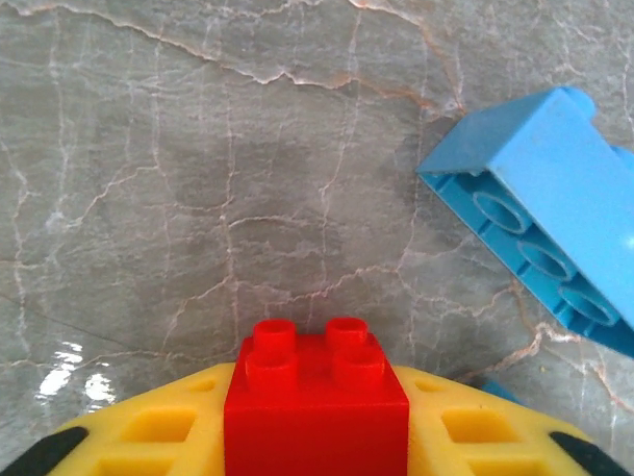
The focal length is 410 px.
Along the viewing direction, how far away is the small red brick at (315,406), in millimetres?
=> 66
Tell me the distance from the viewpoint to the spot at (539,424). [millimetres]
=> 66
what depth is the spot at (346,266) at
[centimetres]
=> 10.0
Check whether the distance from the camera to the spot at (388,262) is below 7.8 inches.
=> Yep.
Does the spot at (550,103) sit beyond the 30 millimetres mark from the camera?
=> Yep.
